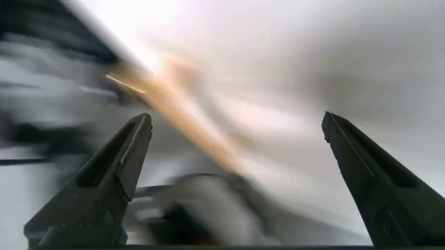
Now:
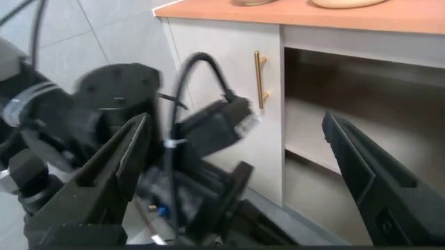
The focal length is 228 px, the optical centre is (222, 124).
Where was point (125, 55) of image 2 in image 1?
out of view
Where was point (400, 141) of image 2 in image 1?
out of view
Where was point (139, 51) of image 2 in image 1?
out of view
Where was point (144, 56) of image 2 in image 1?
out of view
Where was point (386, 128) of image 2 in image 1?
out of view
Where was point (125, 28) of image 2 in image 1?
out of view
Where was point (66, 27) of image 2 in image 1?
out of view
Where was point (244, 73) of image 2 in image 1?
out of view
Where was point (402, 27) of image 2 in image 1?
out of view
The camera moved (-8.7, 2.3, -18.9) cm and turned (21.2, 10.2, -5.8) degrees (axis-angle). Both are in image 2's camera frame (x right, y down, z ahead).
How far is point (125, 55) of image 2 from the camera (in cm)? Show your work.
Same point in image 1: out of view, so can't triangulate
Depth by eye ≈ 73.0 cm
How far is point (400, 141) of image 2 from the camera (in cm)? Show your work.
Same point in image 1: out of view, so can't triangulate
Depth by eye ≈ 57.9 cm
